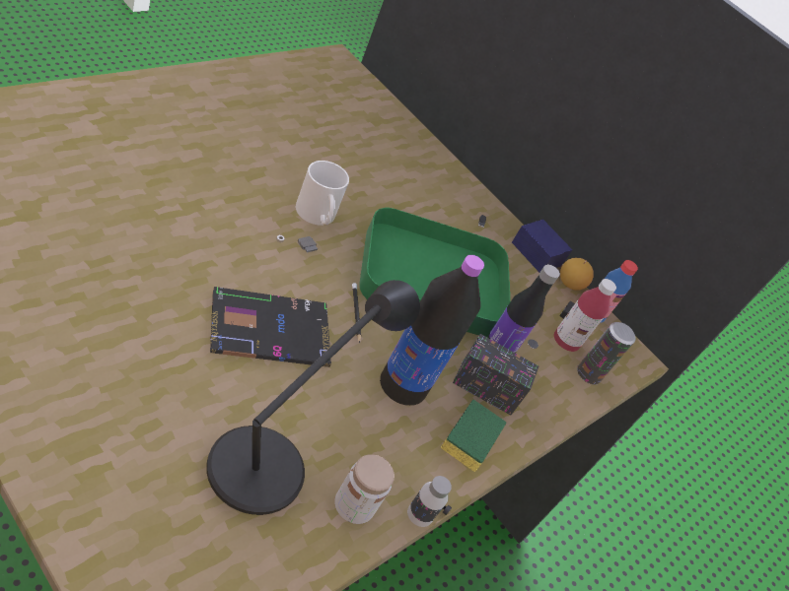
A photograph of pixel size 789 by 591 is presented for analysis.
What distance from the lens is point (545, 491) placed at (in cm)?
224.6

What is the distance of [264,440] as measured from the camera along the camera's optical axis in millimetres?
1260

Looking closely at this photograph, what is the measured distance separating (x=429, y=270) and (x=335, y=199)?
235mm

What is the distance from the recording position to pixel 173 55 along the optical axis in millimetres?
3414

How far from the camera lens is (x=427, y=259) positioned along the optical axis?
169.4 centimetres

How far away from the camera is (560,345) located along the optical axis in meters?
1.656

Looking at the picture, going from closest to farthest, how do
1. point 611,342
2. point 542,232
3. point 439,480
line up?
point 439,480, point 611,342, point 542,232

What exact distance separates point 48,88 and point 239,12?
2.327 m

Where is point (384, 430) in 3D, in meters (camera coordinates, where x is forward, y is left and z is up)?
(1.371, 0.017, -0.222)

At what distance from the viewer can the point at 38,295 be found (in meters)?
1.321

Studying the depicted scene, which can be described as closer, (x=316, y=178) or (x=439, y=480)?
(x=439, y=480)

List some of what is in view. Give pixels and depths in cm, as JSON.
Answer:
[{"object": "box", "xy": [541, 245], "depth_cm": 177.2}, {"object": "can", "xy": [606, 353], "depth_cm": 155.0}]

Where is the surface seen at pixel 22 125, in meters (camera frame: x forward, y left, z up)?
(1.563, 0.696, 0.318)

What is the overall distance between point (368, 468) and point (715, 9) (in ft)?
3.495

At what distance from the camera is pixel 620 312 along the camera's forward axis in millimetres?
1901

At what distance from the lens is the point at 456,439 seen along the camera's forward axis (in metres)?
1.367

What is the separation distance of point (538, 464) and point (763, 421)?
133.3 cm

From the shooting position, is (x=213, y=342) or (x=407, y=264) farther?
(x=407, y=264)
